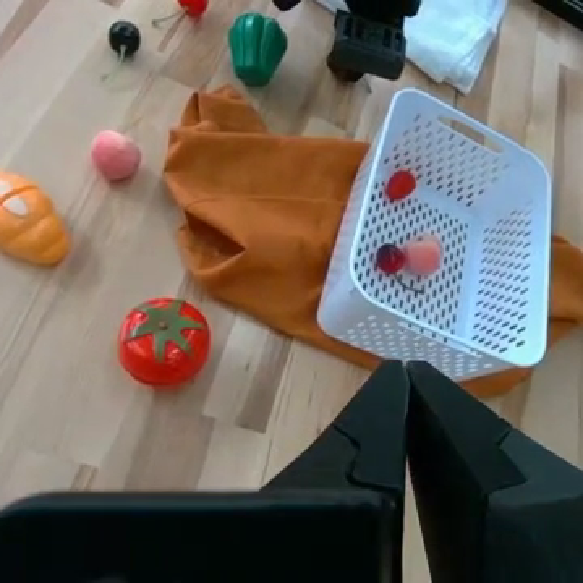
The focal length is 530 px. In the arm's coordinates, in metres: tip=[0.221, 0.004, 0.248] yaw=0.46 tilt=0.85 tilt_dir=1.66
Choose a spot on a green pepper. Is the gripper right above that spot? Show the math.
Green pepper: at (256, 33)
Spot straight below the gripper: (226, 485)
Offset right in the picture ~ -0.020 m (as if seen from straight overhead; perspective puts the point's pixel right of the landing spot)
Offset up in the picture ~ 0.348 m
Picture right, in the arm's axes = (cos(yaw), sin(yaw)) = (cos(0.46), sin(0.46)) = (0.896, 0.444)
Picture up, in the arm's axes = (-sin(yaw), cos(yaw)) = (-0.444, 0.896)
Move = offset right * picture right + offset up * picture up = -0.020 * (0.896, 0.444) + 0.348 * (-0.444, 0.896) = (-0.172, 0.303) m
New position = tip + move = (0.221, 0.004) + (-0.172, 0.303) = (0.049, 0.307) m
Length of the move = sqrt((-0.172)**2 + 0.303**2) = 0.348 m
Lined up (within 0.02 m)? 0.348 >= 0.02, so no
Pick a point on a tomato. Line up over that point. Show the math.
Tomato: at (162, 334)
Spot straight below the gripper: (226, 485)
Offset right in the picture ~ -0.051 m
Offset up in the picture ~ 0.079 m
Picture right, in the arm's axes = (cos(yaw), sin(yaw)) = (cos(0.46), sin(0.46)) = (0.896, 0.444)
Picture up, in the arm's axes = (-sin(yaw), cos(yaw)) = (-0.444, 0.896)
Move = offset right * picture right + offset up * picture up = -0.051 * (0.896, 0.444) + 0.079 * (-0.444, 0.896) = (-0.081, 0.048) m
New position = tip + move = (0.221, 0.004) + (-0.081, 0.048) = (0.140, 0.052) m
Length of the move = sqrt((-0.081)**2 + 0.048**2) = 0.094 m
Lined up already (within 0.02 m)? 0.094 >= 0.02, so no
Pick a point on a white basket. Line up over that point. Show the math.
White basket: at (468, 326)
Spot straight below the gripper: (226, 485)
Offset right in the picture ~ 0.183 m
Offset up in the picture ~ 0.131 m
Picture right, in the arm's axes = (cos(yaw), sin(yaw)) = (cos(0.46), sin(0.46)) = (0.896, 0.444)
Picture up, in the arm's axes = (-sin(yaw), cos(yaw)) = (-0.444, 0.896)
Move = offset right * picture right + offset up * picture up = 0.183 * (0.896, 0.444) + 0.131 * (-0.444, 0.896) = (0.106, 0.199) m
New position = tip + move = (0.221, 0.004) + (0.106, 0.199) = (0.327, 0.203) m
Length of the move = sqrt(0.106**2 + 0.199**2) = 0.225 m
Lined up already (within 0.02 m)? 0.225 >= 0.02, so no
